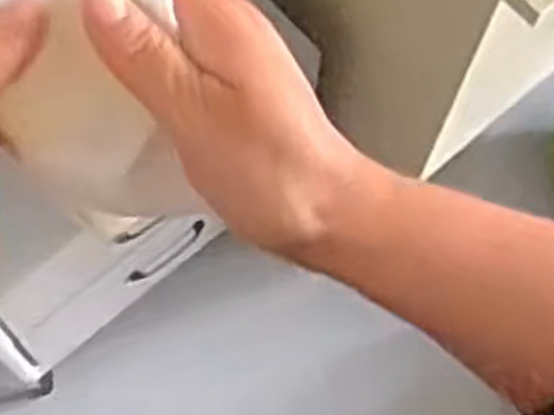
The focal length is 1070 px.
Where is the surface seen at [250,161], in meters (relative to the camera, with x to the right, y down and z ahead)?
(-0.009, -0.015, 0.352)

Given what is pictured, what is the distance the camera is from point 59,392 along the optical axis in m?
1.486

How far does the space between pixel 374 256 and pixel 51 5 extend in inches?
5.46

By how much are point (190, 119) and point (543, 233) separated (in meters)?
0.125

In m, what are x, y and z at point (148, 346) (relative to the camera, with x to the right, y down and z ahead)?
(-0.173, 0.186, 1.464)

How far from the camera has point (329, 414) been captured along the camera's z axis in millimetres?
1500

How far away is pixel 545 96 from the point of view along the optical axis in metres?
1.639

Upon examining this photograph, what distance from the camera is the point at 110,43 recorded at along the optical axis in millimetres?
347

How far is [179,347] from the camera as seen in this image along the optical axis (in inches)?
57.59

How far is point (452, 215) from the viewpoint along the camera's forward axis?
1.211 ft

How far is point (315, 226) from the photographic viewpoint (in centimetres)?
35.9

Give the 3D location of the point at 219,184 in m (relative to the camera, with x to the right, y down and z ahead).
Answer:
(-0.019, -0.008, 0.359)

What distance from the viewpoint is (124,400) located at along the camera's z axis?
1478 mm

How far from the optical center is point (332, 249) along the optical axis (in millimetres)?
363

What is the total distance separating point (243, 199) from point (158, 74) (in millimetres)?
51
